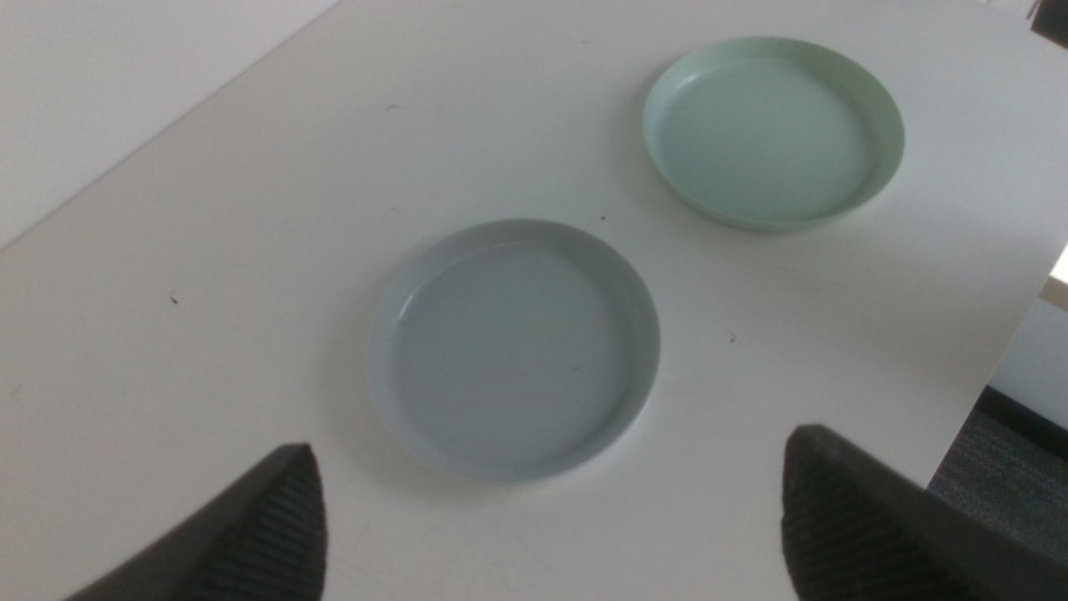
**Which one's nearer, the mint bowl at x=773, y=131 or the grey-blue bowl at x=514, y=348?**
The grey-blue bowl

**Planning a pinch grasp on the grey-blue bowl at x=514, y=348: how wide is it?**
185 millimetres

